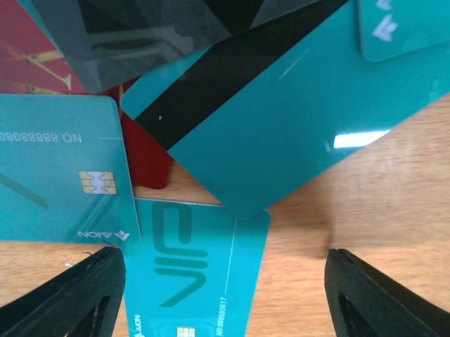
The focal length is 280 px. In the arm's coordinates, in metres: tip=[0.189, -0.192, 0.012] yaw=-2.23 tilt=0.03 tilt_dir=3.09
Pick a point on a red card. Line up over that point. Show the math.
Red card: pixel (33, 67)
Where the gripper would land: (224, 251)
Offset right in the image ≈ -0.050 m
Offset up in the image ≈ 0.064 m
Image right, in the arm's axes = (cos(yaw), sin(yaw)) = (cos(-2.23), sin(-2.23)) = (-0.612, -0.790)
Image up, in the arm's axes = (-sin(yaw), cos(yaw)) = (0.790, -0.612)
Move = offset right × image right + offset up × image up = -0.050 × (-0.612, -0.790) + 0.064 × (0.790, -0.612) = (0.081, 0.000) m
Goal = tip + move = (0.189, -0.192) + (0.081, 0.000) = (0.270, -0.192) m
Distance to move = √(0.081² + 0.000²) = 0.081 m
Lined up to begin with (within 0.02 m)? 0.081 ≥ 0.02, so no
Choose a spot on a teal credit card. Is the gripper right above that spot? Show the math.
Teal credit card: pixel (193, 268)
Where the gripper would land: (224, 251)
Offset right in the image ≈ -0.013 m
Offset up in the image ≈ -0.010 m
Image right, in the arm's axes = (cos(yaw), sin(yaw)) = (cos(-2.23), sin(-2.23)) = (-0.612, -0.790)
Image up, in the arm's axes = (-sin(yaw), cos(yaw)) = (0.790, -0.612)
Move = offset right × image right + offset up × image up = -0.013 × (-0.612, -0.790) + (-0.010) × (0.790, -0.612) = (0.000, 0.016) m
Goal = tip + move = (0.189, -0.192) + (0.000, 0.016) = (0.189, -0.176) m
Distance to move = √(0.000² + 0.016²) = 0.016 m
Lined up (within 0.02 m)? 0.016 < 0.02, so yes
